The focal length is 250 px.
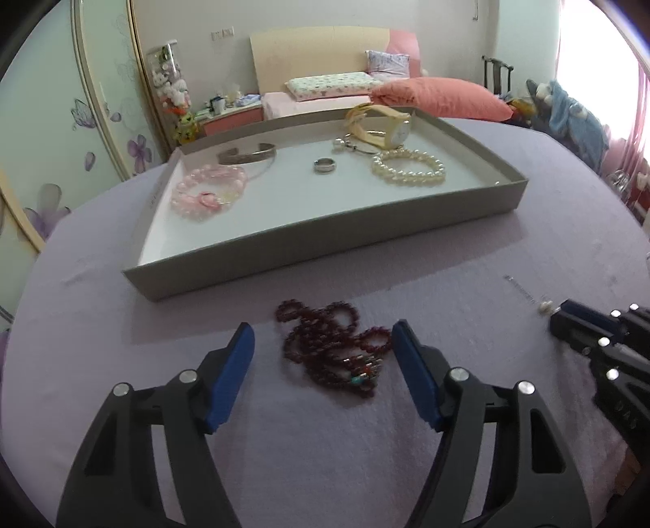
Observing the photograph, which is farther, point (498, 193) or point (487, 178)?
point (487, 178)

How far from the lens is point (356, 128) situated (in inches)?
10.81

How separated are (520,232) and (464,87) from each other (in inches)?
52.38

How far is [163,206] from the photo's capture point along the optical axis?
19.6cm

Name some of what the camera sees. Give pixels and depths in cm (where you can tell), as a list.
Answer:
- pearl bracelet (408,167)
- pink bead bracelet (209,189)
- yellow watch (386,124)
- dark red bead necklace (331,345)
- grey shallow box (325,240): 14.9 cm
- ring (325,165)

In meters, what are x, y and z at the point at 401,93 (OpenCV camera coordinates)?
(0.381, -0.847, 0.979)

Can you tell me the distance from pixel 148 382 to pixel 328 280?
13.2 centimetres

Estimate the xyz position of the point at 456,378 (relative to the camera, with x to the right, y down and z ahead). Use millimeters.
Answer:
(44, 38, 68)

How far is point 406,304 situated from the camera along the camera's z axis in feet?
0.451

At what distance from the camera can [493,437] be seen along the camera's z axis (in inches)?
3.22

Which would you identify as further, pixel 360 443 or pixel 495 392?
pixel 360 443

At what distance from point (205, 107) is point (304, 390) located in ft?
7.068

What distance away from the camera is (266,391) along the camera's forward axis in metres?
0.111

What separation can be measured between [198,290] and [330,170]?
161 millimetres

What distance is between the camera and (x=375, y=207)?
0.139 m

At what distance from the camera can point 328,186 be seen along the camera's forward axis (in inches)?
8.40

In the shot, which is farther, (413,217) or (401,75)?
(401,75)

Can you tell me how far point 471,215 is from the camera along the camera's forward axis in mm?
171
